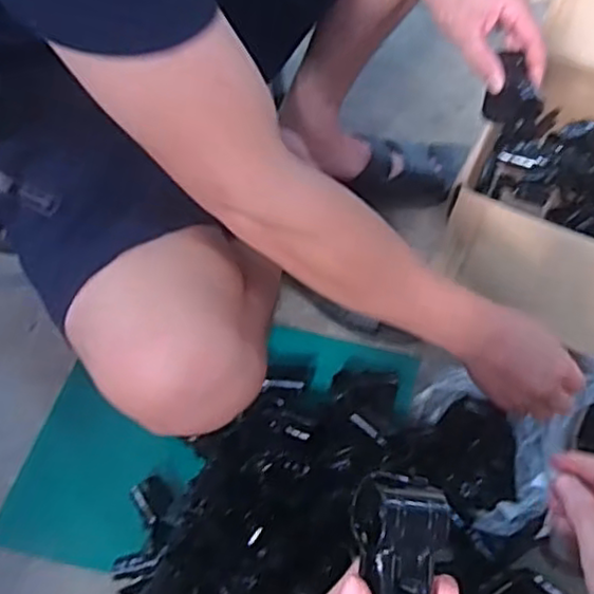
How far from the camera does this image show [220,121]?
1.593 feet

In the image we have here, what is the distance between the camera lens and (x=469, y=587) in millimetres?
742

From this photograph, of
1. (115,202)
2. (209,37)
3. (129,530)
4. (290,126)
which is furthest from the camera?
(290,126)

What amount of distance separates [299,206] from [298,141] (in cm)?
38.0

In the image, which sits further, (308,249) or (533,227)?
(533,227)

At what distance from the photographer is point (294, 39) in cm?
89.8

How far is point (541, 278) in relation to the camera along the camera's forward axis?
76.3cm

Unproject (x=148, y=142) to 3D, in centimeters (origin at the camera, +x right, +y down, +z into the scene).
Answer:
(-9.8, -10.8, 50.6)

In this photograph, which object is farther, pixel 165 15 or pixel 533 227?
pixel 533 227

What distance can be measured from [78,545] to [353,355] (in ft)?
1.19

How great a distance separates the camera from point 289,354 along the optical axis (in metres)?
0.91

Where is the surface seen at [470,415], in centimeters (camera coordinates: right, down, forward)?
(20.9, 14.1, 82.8)

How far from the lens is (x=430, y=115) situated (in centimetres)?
108.7

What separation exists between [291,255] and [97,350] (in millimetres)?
154

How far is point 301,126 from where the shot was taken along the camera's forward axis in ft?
2.99

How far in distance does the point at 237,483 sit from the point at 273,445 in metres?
0.05

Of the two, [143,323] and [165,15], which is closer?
[165,15]

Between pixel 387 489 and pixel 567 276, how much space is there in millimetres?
524

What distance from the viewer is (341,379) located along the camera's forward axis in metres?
0.85

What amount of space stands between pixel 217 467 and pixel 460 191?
416 mm

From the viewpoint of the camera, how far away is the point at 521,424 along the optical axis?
0.79m

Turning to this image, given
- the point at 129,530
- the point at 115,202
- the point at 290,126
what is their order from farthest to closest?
the point at 290,126, the point at 129,530, the point at 115,202

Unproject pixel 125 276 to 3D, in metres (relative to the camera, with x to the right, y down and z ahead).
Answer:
(-0.119, -0.016, 0.536)
